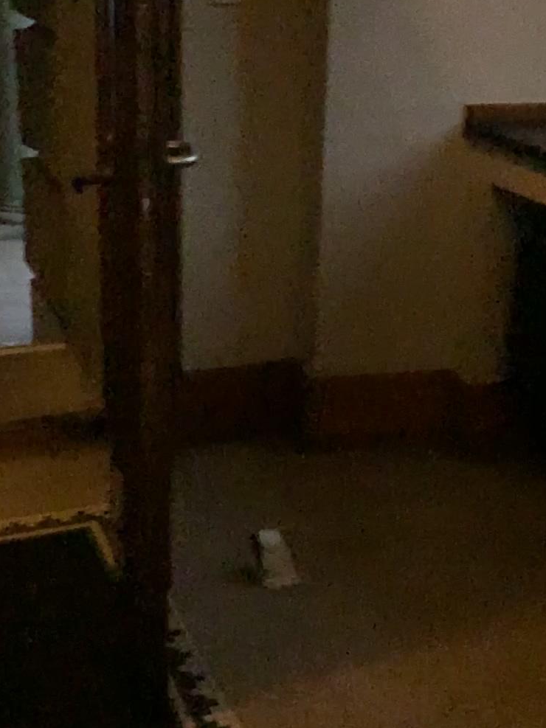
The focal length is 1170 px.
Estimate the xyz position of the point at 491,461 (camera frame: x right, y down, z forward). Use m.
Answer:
(0.59, 0.26, 3.19)

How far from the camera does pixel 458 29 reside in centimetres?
294

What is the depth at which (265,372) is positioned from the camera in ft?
10.9

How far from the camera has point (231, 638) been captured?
242 centimetres

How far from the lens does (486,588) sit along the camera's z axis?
262cm

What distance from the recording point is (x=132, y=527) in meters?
2.08

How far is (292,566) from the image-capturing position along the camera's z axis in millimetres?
2697

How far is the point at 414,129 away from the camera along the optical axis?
3011 millimetres

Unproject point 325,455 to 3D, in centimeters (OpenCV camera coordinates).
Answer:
(14, 25, 322)

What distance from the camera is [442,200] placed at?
310 cm

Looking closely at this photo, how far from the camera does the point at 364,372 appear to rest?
3.23 metres

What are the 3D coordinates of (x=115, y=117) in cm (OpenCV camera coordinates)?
(-24, -38, 179)
